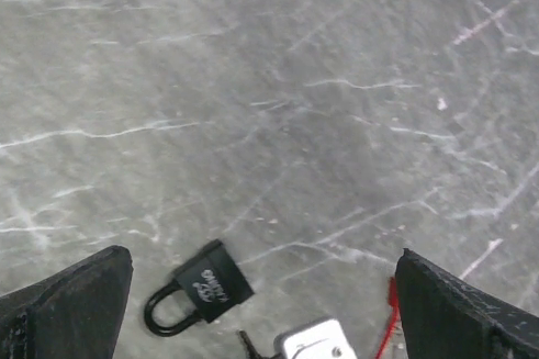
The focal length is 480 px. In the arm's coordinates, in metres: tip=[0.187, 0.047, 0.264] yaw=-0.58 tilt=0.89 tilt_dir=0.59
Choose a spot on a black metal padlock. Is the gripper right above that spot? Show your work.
Black metal padlock: pixel (209, 279)
Where the gripper would land: (136, 195)
Error right in the picture ≈ 0.053 m
Error up in the picture ≈ -0.068 m
Picture right, in the arm's axes = (cos(yaw), sin(yaw)) = (cos(-0.58), sin(-0.58)) = (0.836, -0.548)
Picture up, in the arm's axes = (-sin(yaw), cos(yaw)) = (0.548, 0.836)
Move = error right · picture right + error up · picture up = 0.053 · (0.836, -0.548) + (-0.068) · (0.548, 0.836) = (0.007, -0.086) m
Target = tip + move = (0.187, 0.047) + (0.007, -0.086) = (0.194, -0.039) m
Distance to move = √(0.007² + (-0.086)²) = 0.086 m
Lined up (within 0.02 m)? 0.086 ≥ 0.02, so no
